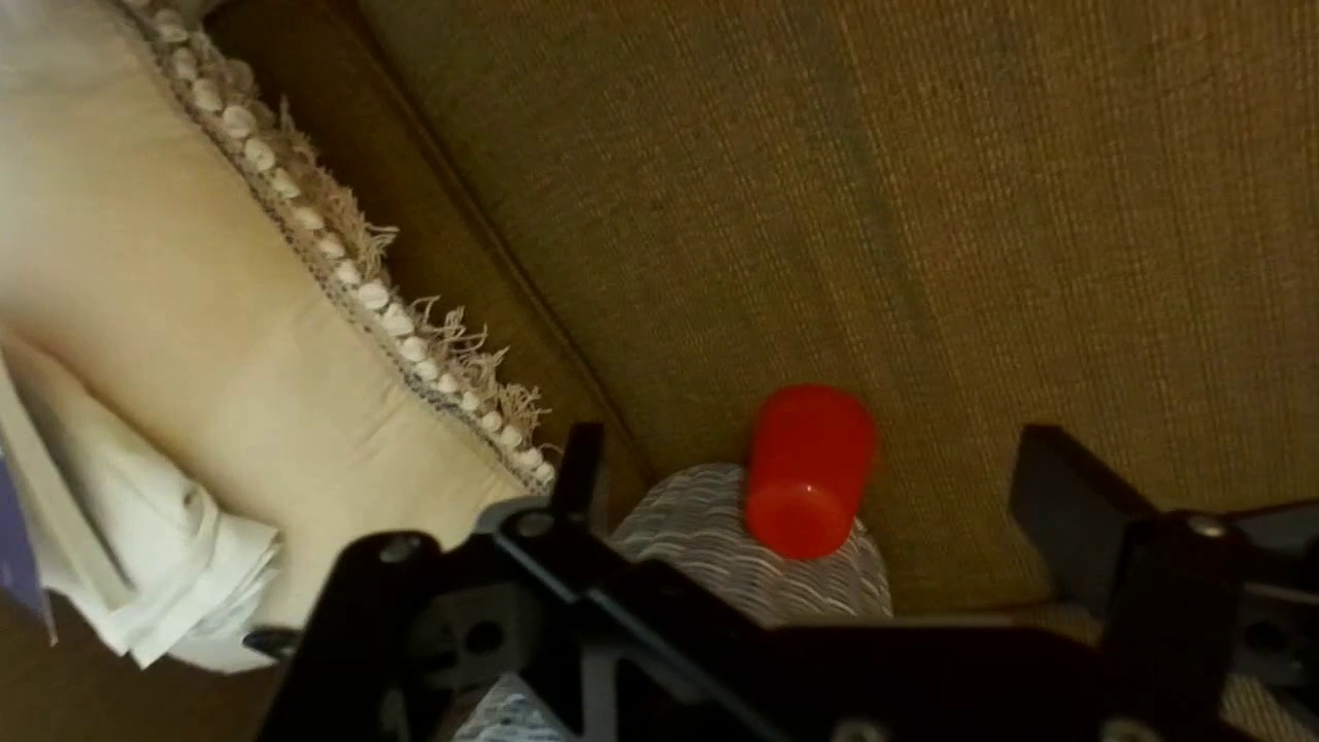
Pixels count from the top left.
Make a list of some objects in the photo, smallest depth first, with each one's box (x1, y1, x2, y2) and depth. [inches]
purple object: [0, 458, 55, 639], 14.8 in
cream fringed pillow: [0, 0, 554, 627], 15.0 in
white cloth: [0, 333, 279, 672], 15.4 in
red plastic cup: [745, 384, 878, 560], 16.7 in

